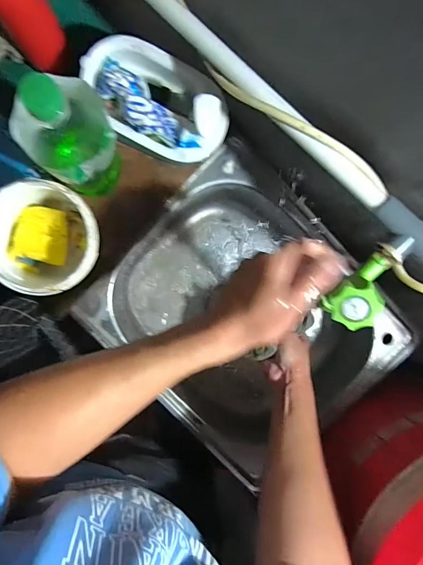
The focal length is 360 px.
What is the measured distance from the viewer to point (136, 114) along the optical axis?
0.456 m

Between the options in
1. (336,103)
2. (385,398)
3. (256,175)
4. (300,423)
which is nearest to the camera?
(336,103)

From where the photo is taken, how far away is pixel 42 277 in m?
0.488

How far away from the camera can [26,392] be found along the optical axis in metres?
0.294

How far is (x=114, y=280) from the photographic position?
0.585 m

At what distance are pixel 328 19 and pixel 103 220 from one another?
1.293ft

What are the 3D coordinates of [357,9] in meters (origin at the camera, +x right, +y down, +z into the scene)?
(0.153, -0.287, 0.400)

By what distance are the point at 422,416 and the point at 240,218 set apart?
17.79 inches

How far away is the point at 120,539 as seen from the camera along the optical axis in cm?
26.2

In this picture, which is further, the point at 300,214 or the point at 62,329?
the point at 62,329

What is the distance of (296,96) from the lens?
0.453 meters

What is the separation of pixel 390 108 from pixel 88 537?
48.0 centimetres

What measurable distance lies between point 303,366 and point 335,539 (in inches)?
8.39

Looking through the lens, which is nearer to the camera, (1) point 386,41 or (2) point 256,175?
(1) point 386,41

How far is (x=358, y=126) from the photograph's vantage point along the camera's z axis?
1.377 ft

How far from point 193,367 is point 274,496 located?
0.212 metres

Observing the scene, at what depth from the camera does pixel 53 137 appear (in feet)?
1.148

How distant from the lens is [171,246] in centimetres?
71.2

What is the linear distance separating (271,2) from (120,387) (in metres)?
0.456

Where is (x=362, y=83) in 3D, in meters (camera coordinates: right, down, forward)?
(0.164, -0.218, 0.413)

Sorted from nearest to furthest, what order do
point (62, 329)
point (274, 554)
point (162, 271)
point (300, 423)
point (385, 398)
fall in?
1. point (274, 554)
2. point (300, 423)
3. point (162, 271)
4. point (62, 329)
5. point (385, 398)

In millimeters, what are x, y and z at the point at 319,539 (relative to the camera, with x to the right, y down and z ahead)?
(113, 270, 374)
